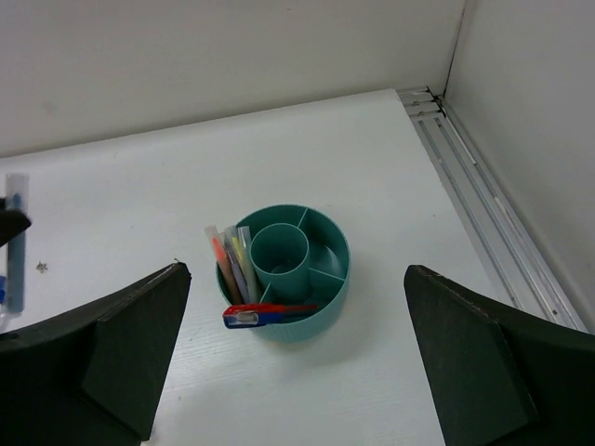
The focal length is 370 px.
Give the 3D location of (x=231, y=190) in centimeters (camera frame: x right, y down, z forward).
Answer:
(-10.0, -5.0, 58.5)

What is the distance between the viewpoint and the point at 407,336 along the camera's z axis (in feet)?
1.417

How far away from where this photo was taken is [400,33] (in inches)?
23.90

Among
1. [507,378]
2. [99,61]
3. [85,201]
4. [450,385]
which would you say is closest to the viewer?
[507,378]

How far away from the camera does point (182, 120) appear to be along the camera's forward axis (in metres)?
0.680

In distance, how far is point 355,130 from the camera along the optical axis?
0.632 m

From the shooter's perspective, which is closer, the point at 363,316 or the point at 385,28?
the point at 363,316

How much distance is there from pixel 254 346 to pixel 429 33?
22.51 inches

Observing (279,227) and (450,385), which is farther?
(279,227)

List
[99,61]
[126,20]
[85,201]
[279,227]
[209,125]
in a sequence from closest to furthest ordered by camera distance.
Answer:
[279,227] < [126,20] < [99,61] < [85,201] < [209,125]

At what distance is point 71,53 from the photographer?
545 mm

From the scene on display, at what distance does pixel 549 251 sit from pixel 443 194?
0.535 feet

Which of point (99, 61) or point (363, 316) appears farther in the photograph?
point (99, 61)

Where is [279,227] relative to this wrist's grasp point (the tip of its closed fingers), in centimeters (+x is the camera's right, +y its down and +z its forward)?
(-1.6, -1.5, 25.0)

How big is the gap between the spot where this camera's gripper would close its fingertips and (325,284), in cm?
26.2

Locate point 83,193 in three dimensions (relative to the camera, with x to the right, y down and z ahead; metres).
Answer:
(-0.355, -0.047, 0.611)

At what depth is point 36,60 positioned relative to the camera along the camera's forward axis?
546 millimetres

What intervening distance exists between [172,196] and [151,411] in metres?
0.510

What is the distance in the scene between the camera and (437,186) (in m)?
0.551

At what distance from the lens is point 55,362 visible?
70mm

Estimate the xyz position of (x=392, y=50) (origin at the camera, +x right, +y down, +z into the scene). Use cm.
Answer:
(17.1, -29.7, 63.1)

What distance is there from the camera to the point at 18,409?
0.200ft

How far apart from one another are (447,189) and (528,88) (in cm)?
17.0

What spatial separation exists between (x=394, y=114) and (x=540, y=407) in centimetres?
63.4

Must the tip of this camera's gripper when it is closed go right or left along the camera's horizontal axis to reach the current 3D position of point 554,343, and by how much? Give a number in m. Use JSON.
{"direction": "right", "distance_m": 0.049}

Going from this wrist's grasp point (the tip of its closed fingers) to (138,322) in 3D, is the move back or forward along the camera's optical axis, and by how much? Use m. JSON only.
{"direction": "back", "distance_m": 0.044}

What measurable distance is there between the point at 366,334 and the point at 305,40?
46.0 cm
